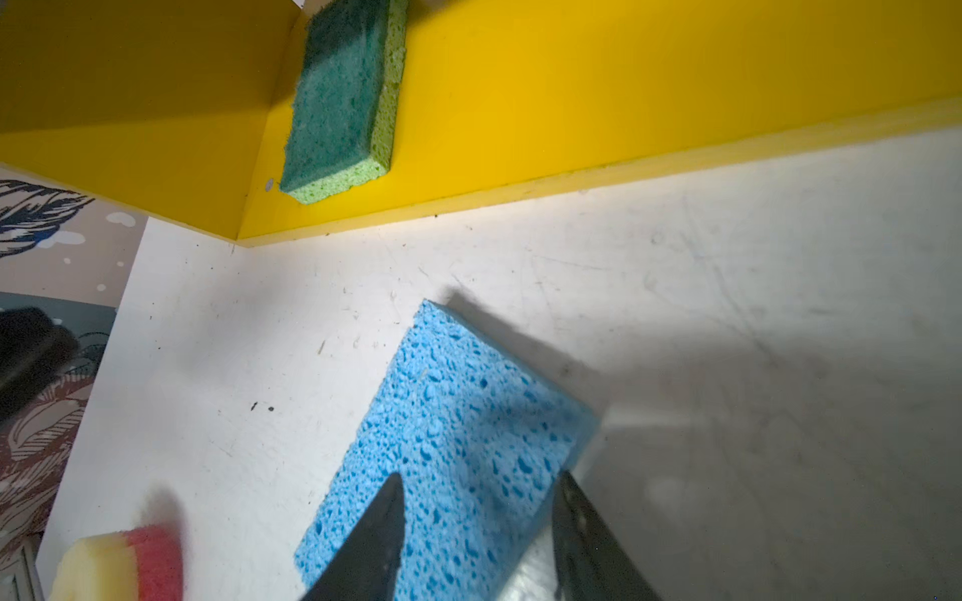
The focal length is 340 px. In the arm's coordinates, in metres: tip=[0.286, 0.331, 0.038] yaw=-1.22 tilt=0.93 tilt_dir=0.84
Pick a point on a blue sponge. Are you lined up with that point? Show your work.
Blue sponge: at (479, 432)
Spot straight below the gripper: (500, 480)
Offset right in the image ≈ -0.007 m
Offset up in the image ≈ 0.013 m
Image right, in the arm's axes = (cos(yaw), sin(yaw)) = (cos(-1.22), sin(-1.22)) = (0.344, -0.939)
Image up, in the arm's axes = (-sin(yaw), cos(yaw)) = (0.939, 0.344)
Move = offset right × image right + offset up × image up = -0.007 × (0.344, -0.939) + 0.013 × (0.939, 0.344) = (0.010, 0.011) m
New position = tip + move = (0.286, 0.331) + (0.010, 0.011) = (0.296, 0.342) m
Length of the move = √(0.010² + 0.011²) = 0.015 m
Lined up (within 0.02 m)? 0.015 < 0.02, so yes
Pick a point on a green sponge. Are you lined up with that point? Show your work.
Green sponge: at (345, 101)
Spot straight below the gripper: (500, 480)
Offset right in the image ≈ -0.071 m
Offset up in the image ≈ 0.159 m
Image right, in the arm's axes = (cos(yaw), sin(yaw)) = (cos(-1.22), sin(-1.22)) = (0.344, -0.939)
Image up, in the arm's axes = (-sin(yaw), cos(yaw)) = (0.939, 0.344)
Move = offset right × image right + offset up × image up = -0.071 × (0.344, -0.939) + 0.159 × (0.939, 0.344) = (0.125, 0.121) m
New position = tip + move = (0.286, 0.331) + (0.125, 0.121) = (0.411, 0.452) m
Length of the move = √(0.125² + 0.121²) = 0.174 m
Lined up (within 0.02 m)? 0.174 ≥ 0.02, so no
